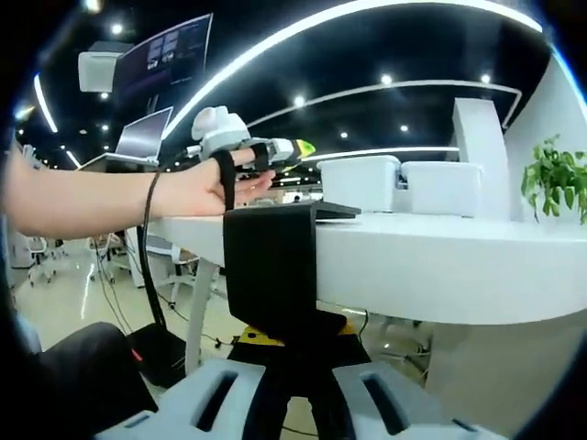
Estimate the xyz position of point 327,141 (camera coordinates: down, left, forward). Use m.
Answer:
(-2.112, -0.682, 4.826)

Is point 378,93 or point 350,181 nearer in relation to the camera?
point 350,181

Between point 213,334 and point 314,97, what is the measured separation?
3715mm

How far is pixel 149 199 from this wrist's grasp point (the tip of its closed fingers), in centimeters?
19.3

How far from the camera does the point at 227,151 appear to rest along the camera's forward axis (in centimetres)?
22.8

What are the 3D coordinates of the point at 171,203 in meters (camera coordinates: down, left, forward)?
(-0.019, 0.147, 0.183)

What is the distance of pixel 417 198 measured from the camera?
76.0cm

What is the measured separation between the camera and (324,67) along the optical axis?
2.221 m

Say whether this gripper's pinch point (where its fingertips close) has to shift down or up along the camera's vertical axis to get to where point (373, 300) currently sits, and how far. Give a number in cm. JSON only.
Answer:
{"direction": "up", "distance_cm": 3.0}

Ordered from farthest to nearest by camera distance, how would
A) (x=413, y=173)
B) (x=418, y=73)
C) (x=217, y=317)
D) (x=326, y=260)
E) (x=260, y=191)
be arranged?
(x=418, y=73), (x=217, y=317), (x=413, y=173), (x=260, y=191), (x=326, y=260)

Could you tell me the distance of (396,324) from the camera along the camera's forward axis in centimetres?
94.4

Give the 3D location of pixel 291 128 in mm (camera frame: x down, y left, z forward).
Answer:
(-2212, 265, 4274)

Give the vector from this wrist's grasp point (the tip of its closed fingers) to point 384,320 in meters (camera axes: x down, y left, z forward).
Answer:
(0.565, -0.502, 0.884)

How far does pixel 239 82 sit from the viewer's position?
254.2 cm

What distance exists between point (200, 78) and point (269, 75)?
2.632 metres

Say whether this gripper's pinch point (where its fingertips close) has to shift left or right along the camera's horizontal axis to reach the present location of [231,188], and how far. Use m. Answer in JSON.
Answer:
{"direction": "left", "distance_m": 0.104}

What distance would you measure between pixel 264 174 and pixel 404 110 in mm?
4000

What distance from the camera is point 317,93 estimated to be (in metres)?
2.905

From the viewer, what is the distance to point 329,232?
0.062 meters

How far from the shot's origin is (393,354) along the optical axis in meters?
0.694

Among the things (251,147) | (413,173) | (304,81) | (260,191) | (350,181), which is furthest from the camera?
(304,81)

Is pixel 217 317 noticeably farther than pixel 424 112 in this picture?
No

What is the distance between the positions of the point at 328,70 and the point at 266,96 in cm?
131.0

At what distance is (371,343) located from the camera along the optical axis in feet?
2.665

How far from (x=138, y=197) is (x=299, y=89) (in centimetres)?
351.9

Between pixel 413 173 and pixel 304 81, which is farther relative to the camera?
pixel 304 81

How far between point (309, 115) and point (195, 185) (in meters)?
4.125
